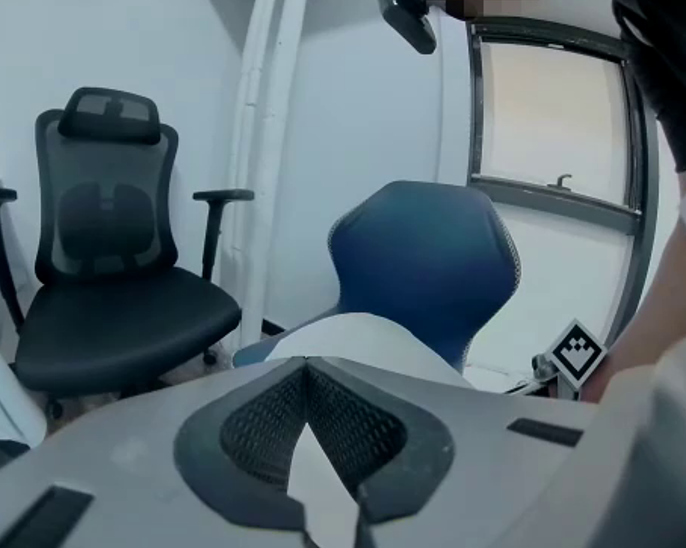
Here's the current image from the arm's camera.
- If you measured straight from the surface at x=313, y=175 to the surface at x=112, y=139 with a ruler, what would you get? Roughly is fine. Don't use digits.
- seventy-six centimetres
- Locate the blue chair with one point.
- x=426, y=255
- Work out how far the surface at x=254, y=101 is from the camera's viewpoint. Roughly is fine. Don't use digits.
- sixty-six centimetres
